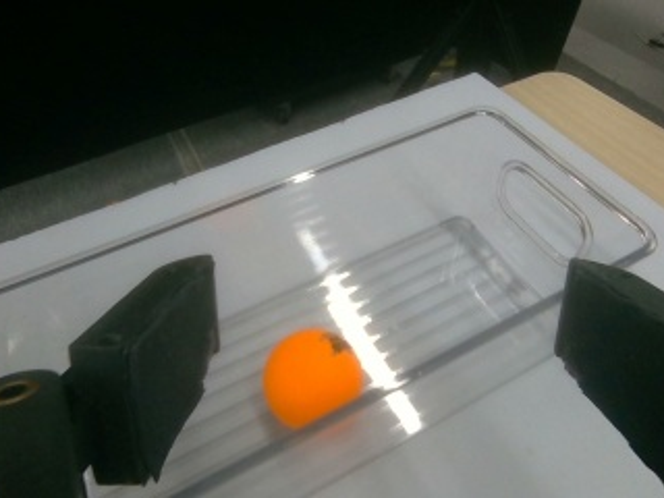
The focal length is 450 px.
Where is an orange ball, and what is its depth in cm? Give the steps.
Pixel: (314, 368)
Opposite edges: (266, 396), (351, 353)
Apparent span = √((351 - 266)² + (396 - 353)²) = 95 px
True span ≈ 3.7 cm
Distance from the camera = focal length · true span / apparent span = 450 · 3.7 / 95 = 17.5 cm
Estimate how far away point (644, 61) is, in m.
1.685
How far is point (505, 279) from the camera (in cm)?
23.8
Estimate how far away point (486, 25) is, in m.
1.327
